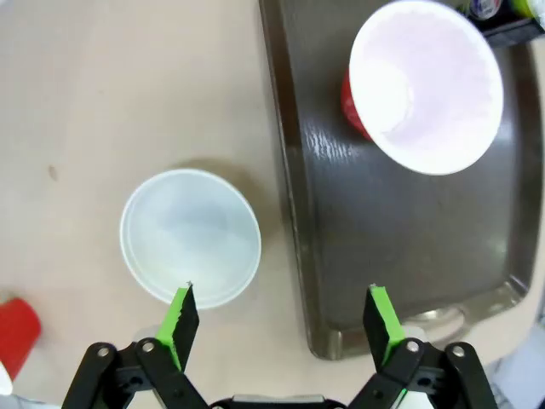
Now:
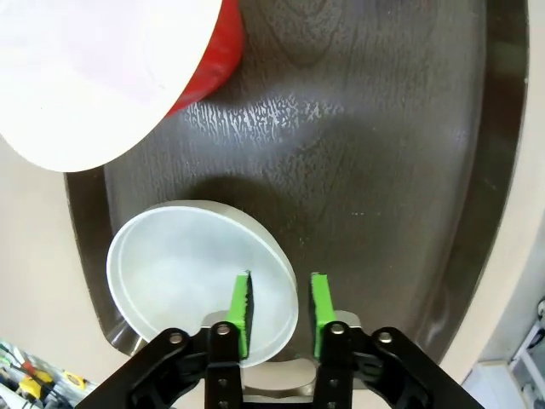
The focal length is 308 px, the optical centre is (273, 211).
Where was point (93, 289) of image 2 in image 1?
[307, 304]
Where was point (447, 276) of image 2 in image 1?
[520, 219]
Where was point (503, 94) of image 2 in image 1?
[528, 105]
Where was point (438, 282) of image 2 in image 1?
[516, 225]
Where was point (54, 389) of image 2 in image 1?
out of view
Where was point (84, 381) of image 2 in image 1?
out of view
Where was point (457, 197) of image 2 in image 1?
[516, 170]
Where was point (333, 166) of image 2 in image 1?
hidden
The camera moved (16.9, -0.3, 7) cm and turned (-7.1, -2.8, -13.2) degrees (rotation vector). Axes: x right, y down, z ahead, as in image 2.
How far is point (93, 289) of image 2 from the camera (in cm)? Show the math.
In image 1: (307, 304)
Lens distortion: too large to triangulate
Estimated depth ~ 20.8 cm
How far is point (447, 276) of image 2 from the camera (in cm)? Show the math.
In image 1: (520, 219)
Lens distortion: too large to triangulate
Estimated depth ~ 19.4 cm
